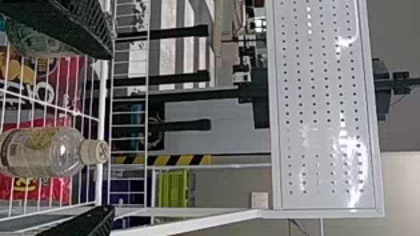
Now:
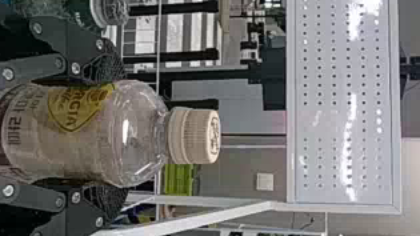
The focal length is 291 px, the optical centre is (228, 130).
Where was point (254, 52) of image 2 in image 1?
[246, 75]
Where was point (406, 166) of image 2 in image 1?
[398, 179]
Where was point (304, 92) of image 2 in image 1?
[286, 104]
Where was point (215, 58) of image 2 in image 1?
[207, 79]
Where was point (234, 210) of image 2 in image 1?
[222, 216]
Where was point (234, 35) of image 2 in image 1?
[226, 58]
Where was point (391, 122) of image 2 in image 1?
[369, 130]
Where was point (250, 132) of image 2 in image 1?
[243, 151]
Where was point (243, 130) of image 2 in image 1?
[236, 149]
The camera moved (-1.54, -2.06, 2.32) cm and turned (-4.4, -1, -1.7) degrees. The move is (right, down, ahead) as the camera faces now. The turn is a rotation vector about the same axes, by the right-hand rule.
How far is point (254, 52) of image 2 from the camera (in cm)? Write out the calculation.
Match in image 1: (246, 75)
Lens distortion: small
Without the rotation = (246, 75) rotated by (4.4, 1, 1.7) degrees = (253, 52)
Disparity in x = 253 − 254 = -1 px, too small to triangulate
Depth by eye ≈ 905.4 cm
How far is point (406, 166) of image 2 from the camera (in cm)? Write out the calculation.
Match in image 1: (398, 179)
Lens distortion: small
Without the rotation = (398, 179) rotated by (4.4, 1, 1.7) degrees = (402, 162)
Disparity in x = 402 − 406 = -4 px, too small to triangulate
Depth by eye ≈ 198.8 cm
